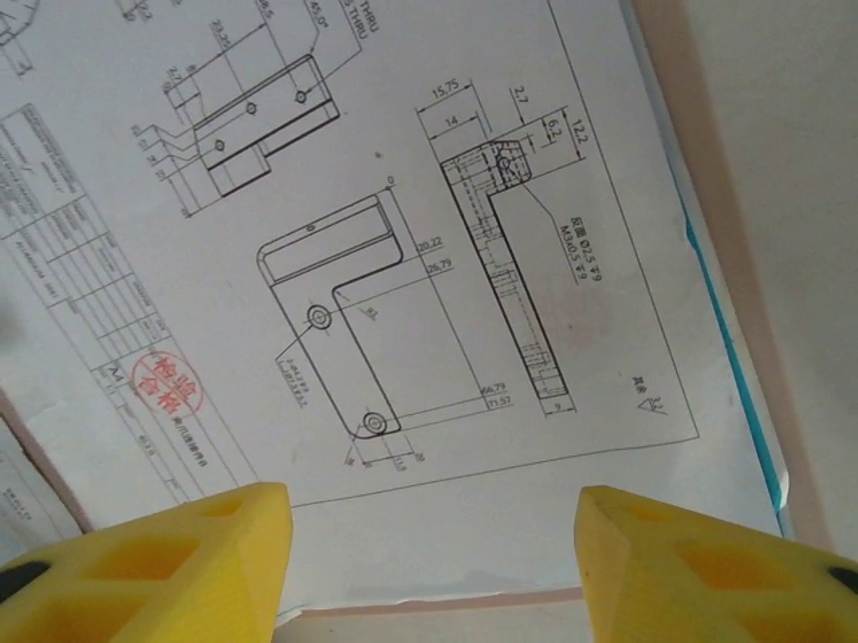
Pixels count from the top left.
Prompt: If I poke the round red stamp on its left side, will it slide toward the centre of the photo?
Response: yes

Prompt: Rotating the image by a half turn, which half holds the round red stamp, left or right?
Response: right

